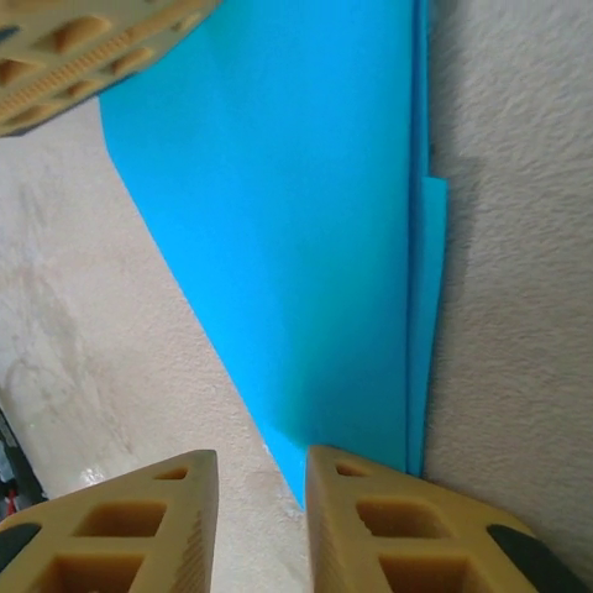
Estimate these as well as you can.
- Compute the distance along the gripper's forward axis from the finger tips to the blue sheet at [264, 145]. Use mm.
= 17
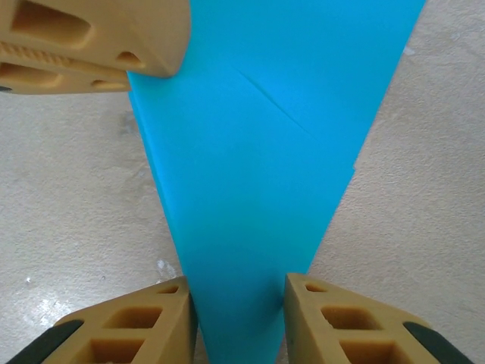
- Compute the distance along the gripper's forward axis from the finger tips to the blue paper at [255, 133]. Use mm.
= 30
